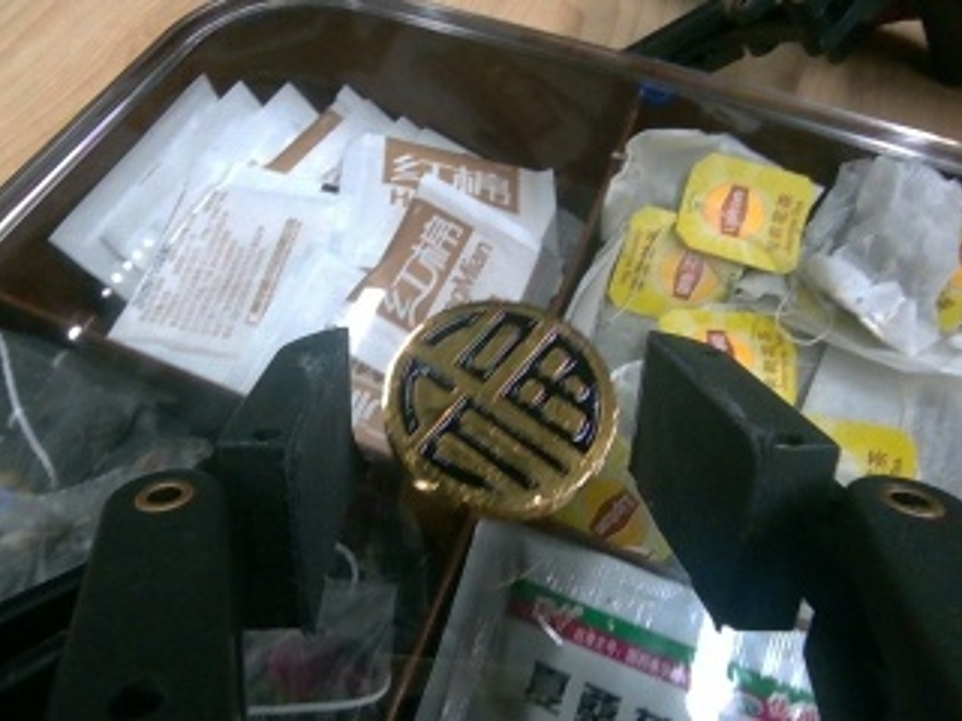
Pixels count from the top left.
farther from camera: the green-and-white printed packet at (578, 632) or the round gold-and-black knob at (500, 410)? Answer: green-and-white printed packet
